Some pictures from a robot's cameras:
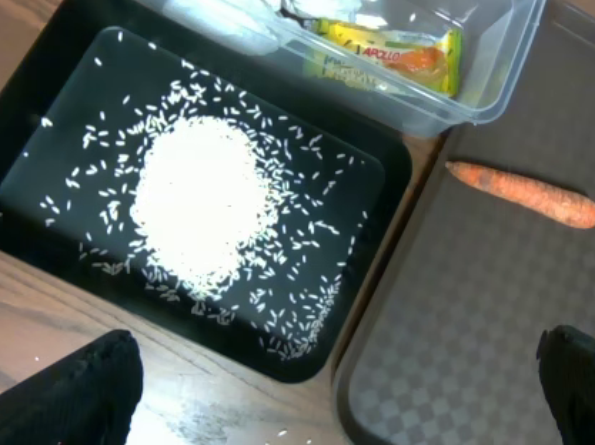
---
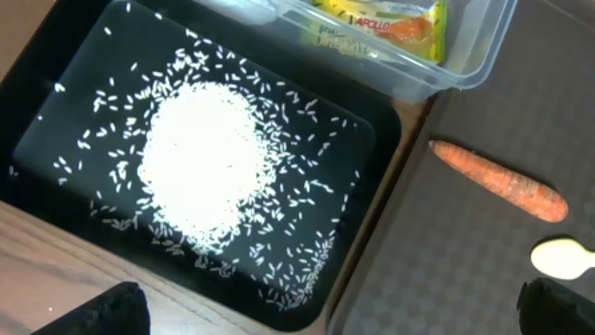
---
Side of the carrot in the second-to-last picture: right.
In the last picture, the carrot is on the right.
